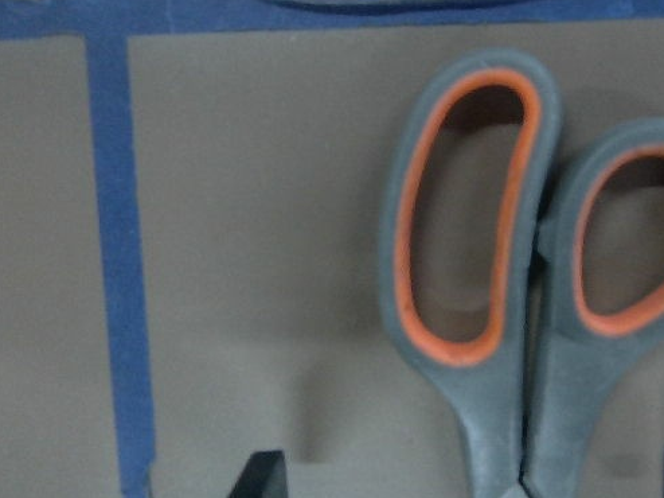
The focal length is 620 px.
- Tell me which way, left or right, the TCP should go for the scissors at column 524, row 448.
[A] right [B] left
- [A] right
